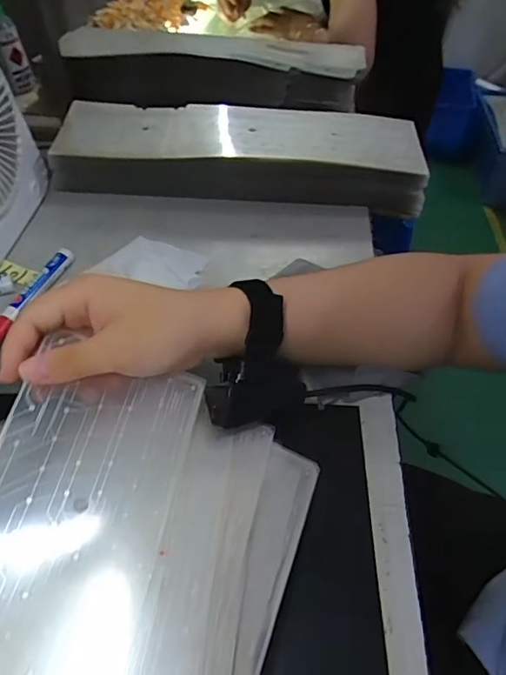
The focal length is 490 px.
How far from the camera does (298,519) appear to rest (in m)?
0.33

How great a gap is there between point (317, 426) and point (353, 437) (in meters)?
0.03

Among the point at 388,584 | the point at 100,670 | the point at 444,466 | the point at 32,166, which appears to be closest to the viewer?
the point at 100,670

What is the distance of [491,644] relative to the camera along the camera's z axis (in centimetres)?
42.4

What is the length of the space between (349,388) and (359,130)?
0.35 m

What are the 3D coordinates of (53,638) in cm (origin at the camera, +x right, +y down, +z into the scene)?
(-10.3, 15.6, 25.4)

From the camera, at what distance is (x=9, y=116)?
51.4 cm

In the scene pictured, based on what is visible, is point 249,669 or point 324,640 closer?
point 249,669

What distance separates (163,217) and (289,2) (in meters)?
1.00

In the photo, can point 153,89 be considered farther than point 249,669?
Yes

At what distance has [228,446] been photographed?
0.35 m

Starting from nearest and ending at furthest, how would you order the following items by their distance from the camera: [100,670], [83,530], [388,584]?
[100,670] → [83,530] → [388,584]

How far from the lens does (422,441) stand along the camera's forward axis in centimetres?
74.0

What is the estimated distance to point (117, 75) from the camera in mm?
688

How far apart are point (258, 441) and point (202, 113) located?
0.44 meters

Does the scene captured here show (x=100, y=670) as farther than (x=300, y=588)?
No

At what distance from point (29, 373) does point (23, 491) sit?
70 millimetres

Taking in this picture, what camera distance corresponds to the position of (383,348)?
39.9 centimetres

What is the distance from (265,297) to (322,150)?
0.29 m

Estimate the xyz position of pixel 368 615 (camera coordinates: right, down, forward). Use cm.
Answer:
(7.0, 16.9, 29.9)

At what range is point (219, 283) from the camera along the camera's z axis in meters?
0.51

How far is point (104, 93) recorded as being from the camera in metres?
0.70

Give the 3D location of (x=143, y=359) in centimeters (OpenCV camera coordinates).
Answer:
(-6.9, 1.4, 31.1)
